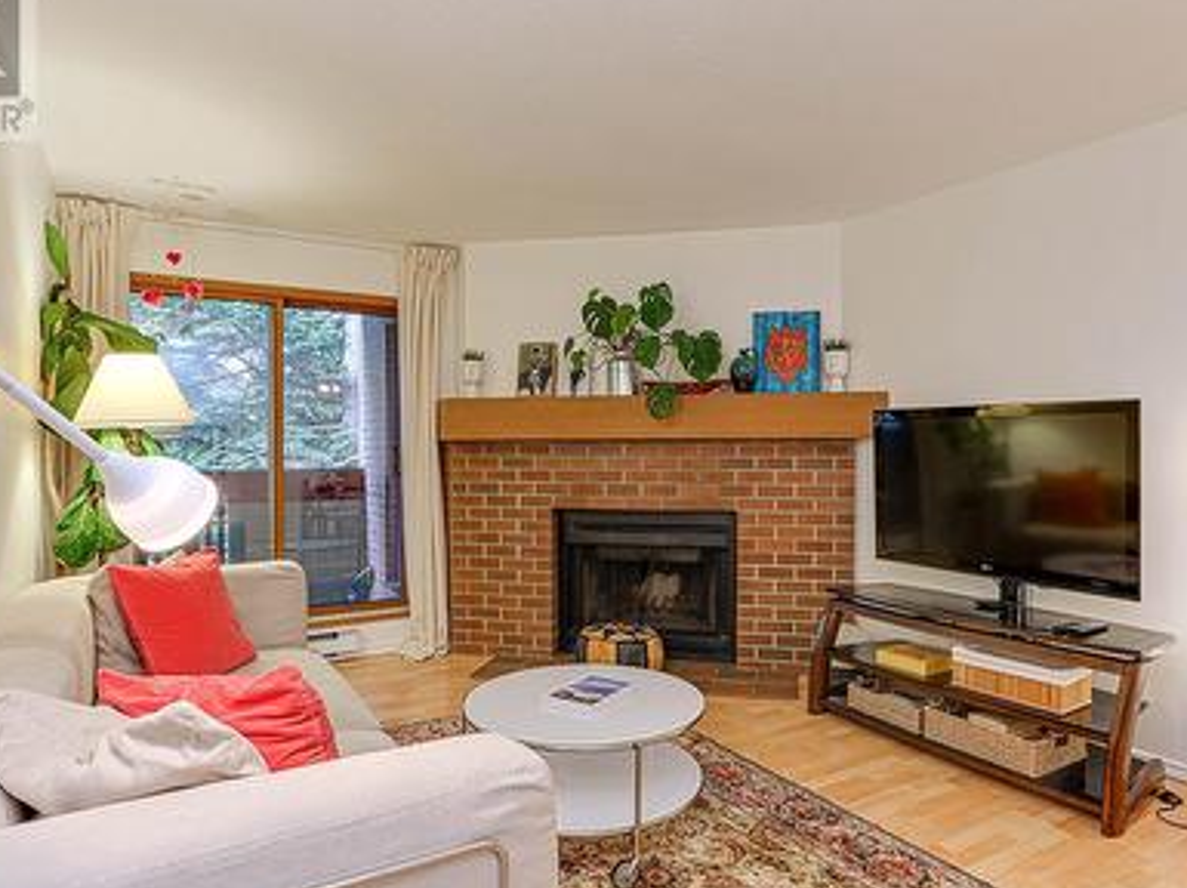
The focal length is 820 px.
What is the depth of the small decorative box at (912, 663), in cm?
322.8
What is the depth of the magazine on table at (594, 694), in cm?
256.8
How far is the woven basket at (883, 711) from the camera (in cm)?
326.9
